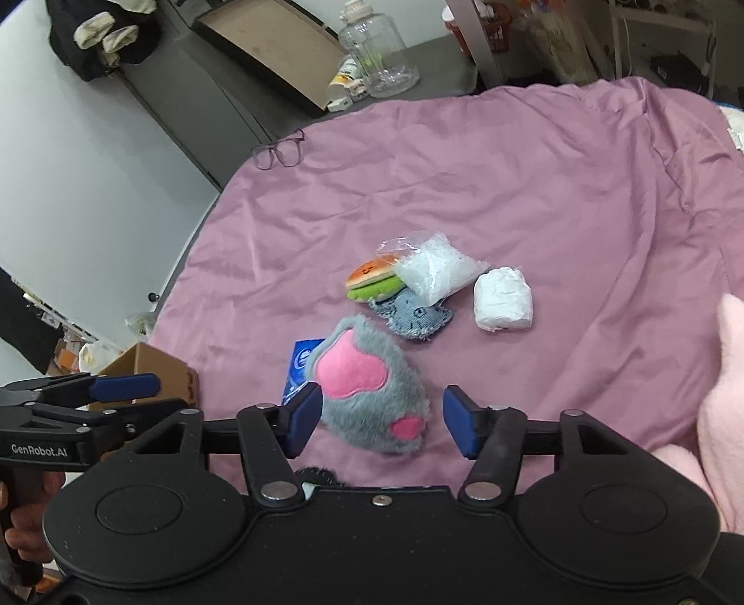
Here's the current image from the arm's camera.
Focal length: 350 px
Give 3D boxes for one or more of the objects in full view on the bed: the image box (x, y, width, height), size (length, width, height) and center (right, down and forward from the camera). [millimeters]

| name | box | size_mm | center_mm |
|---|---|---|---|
| gray plush toy | [305, 316, 124, 137] | [92, 61, 79] | [5, 64, 242] |
| hamburger plush toy | [345, 254, 60, 49] | [51, 33, 40] | [5, -13, 314] |

